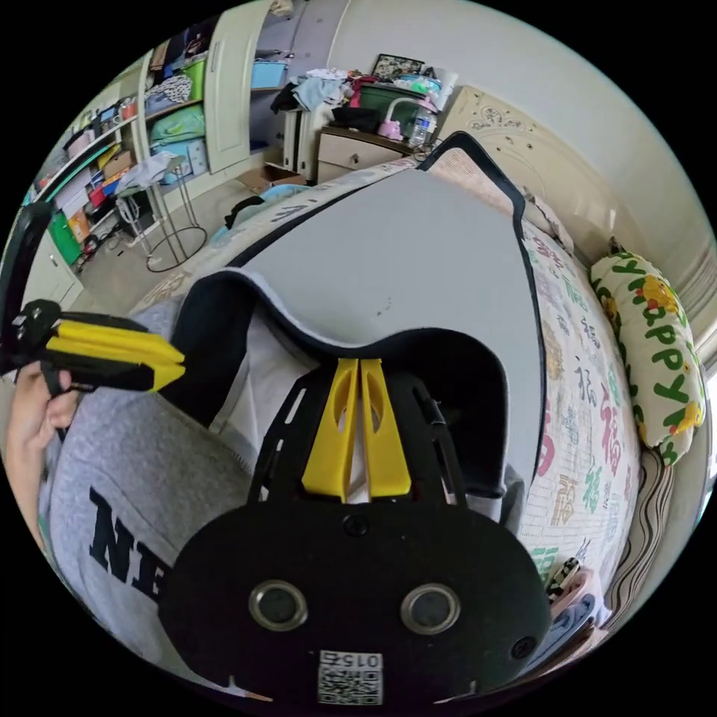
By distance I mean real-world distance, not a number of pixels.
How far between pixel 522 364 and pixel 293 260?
1.191 ft

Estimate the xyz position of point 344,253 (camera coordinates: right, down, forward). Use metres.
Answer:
(-0.020, -0.151, 0.283)

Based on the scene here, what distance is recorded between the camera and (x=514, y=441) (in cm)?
20.5

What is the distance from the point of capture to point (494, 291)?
1.072 feet

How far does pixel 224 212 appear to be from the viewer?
104.3 cm

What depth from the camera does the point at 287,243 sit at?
0.275m

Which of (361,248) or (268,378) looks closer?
(268,378)

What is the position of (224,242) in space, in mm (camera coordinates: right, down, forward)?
(-224, -196, 284)

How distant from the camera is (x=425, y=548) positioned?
0.037 metres

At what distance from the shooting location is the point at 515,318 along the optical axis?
0.309 meters

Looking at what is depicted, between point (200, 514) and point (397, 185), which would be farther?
point (397, 185)

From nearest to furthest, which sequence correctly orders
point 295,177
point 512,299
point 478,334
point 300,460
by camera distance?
point 300,460
point 478,334
point 512,299
point 295,177

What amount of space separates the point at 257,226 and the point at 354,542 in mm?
430

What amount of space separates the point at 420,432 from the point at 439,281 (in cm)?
28.5

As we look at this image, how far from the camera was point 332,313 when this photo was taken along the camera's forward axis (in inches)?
9.08

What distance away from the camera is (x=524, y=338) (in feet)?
0.957

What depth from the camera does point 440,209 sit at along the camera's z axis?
1.485 ft

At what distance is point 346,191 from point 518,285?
44.6cm

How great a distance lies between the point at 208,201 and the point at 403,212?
164.3cm

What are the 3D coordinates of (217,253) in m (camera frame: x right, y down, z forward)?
(-0.221, -0.165, 0.265)

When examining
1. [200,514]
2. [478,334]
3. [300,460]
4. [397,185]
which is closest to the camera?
[300,460]

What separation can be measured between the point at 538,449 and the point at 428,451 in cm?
27.9

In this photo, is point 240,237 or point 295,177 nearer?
point 240,237
